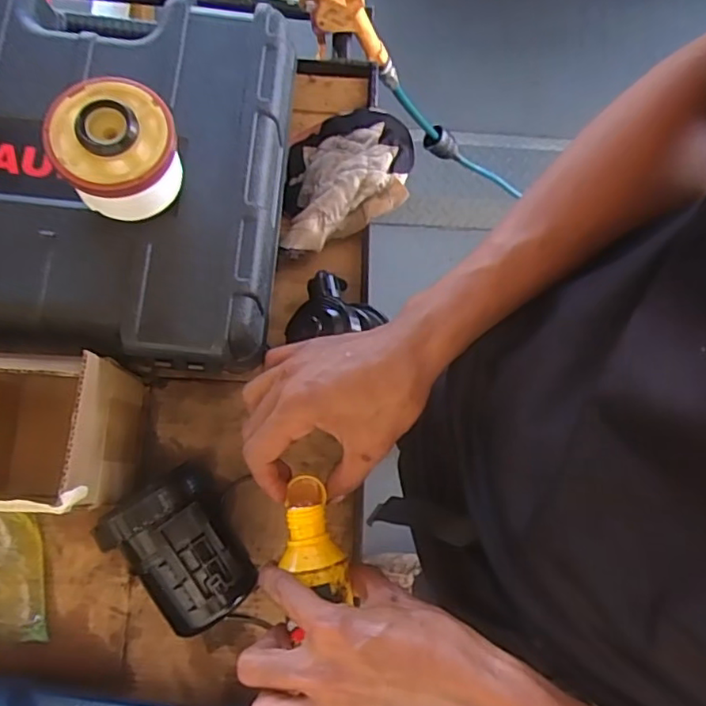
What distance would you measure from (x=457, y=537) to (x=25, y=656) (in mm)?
387

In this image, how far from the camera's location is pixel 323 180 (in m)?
0.56

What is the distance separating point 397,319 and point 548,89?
65.25 inches

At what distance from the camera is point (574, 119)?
180.9cm

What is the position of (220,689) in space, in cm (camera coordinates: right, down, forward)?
(-11.4, 28.8, 51.0)

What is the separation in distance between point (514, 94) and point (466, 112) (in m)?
0.15

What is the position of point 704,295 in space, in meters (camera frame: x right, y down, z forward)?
(0.142, -0.023, 0.241)

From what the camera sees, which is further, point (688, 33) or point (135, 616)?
point (688, 33)

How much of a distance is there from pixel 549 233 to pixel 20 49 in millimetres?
430

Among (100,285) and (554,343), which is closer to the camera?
(554,343)

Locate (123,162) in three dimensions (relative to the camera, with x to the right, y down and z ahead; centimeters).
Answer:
(-14.9, -12.4, 38.8)

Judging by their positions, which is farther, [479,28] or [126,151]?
[479,28]

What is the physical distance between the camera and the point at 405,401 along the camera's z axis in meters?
0.39

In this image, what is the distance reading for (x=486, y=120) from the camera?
1.84m

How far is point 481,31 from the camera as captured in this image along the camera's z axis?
1683mm

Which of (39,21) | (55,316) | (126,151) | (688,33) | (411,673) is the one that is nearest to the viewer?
(411,673)

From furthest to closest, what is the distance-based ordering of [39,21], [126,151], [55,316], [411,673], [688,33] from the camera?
[688,33]
[39,21]
[55,316]
[126,151]
[411,673]

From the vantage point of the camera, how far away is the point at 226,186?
45.7cm

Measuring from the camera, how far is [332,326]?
49.6 cm

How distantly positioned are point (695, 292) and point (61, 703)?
1.648 feet

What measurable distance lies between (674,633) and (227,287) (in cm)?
34.0

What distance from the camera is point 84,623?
51.7 centimetres

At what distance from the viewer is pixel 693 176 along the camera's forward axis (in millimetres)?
361
